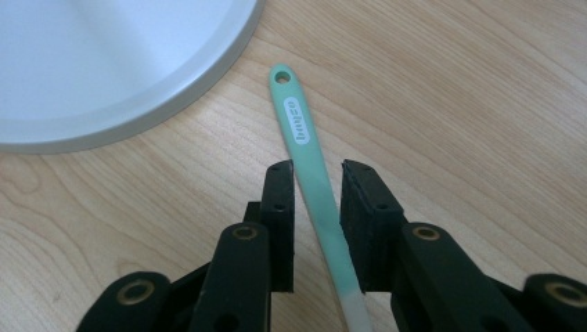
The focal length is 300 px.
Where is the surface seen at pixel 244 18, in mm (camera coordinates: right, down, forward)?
(-25, -76, 154)

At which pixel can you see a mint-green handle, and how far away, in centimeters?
[312,172], 13.5 centimeters

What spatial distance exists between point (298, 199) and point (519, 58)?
0.14 m

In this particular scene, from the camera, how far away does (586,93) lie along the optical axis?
0.15 meters

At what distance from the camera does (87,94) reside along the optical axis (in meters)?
0.14

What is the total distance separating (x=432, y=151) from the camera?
0.14 meters

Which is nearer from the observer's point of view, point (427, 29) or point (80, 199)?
point (80, 199)

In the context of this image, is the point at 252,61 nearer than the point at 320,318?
No

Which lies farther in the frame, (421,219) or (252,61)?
(252,61)

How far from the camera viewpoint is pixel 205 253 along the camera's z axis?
0.13 metres

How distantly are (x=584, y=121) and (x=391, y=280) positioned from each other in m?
0.15

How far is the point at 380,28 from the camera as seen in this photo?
165 millimetres

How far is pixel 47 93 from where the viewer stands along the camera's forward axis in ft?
0.46

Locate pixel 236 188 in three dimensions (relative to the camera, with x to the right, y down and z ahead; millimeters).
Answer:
(-26, 11, 138)

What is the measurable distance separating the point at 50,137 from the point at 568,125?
0.25 m

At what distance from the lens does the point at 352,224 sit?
8.9 cm

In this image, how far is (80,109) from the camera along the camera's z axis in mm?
138

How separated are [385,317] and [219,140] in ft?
0.35
